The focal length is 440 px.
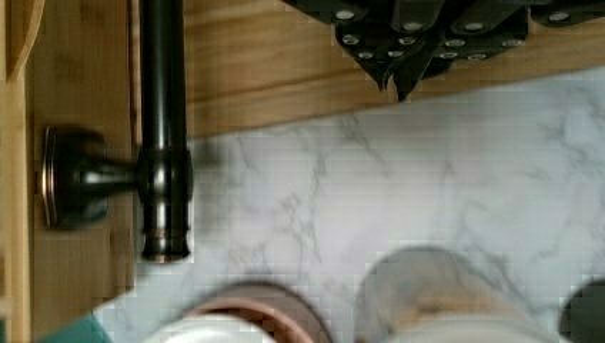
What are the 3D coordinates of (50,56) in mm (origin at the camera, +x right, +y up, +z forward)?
(-127, 54, 217)

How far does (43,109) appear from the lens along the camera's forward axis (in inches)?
8.33

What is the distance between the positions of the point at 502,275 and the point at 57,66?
289mm

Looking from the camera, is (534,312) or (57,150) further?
(534,312)

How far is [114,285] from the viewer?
27.0cm

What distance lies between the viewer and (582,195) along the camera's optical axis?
28.4 cm

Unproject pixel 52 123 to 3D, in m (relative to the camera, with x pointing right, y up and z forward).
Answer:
(-0.126, 0.021, 0.217)

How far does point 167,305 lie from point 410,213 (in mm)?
184

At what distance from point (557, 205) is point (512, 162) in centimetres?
3.9

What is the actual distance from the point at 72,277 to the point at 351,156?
180mm

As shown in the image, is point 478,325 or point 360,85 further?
point 360,85

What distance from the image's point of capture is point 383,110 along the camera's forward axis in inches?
11.71

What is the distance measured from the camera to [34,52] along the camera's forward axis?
20.7cm

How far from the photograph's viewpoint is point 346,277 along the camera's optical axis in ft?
0.992

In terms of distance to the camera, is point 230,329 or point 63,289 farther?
point 230,329

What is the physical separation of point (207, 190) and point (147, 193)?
0.094m

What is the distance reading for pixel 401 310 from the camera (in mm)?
196

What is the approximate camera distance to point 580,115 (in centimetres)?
28.2

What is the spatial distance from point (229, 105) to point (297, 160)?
6.0cm

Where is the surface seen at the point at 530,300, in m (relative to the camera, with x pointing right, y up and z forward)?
(0.143, -0.087, 0.287)

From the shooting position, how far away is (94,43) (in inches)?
10.00

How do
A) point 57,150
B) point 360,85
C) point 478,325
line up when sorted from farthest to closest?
1. point 360,85
2. point 57,150
3. point 478,325

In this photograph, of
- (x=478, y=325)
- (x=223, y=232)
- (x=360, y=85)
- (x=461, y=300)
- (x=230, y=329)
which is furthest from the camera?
(x=223, y=232)
